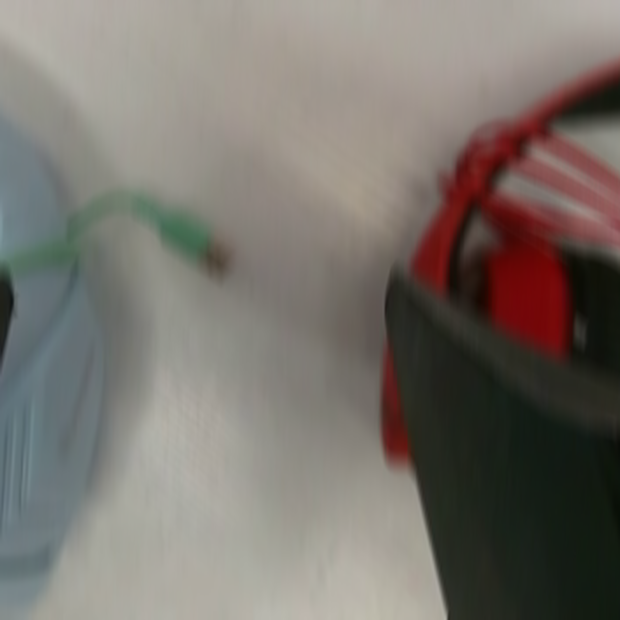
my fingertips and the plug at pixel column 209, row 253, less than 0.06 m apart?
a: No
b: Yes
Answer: a
